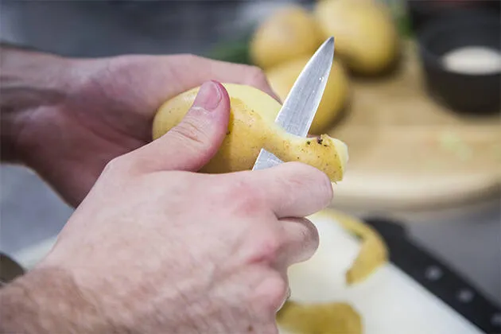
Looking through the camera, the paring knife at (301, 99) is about 53.0 centimeters away.
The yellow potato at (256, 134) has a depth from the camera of 53.3 centimeters.
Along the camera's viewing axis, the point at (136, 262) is 47.4 centimeters out.
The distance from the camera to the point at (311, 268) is 78.8 centimeters.
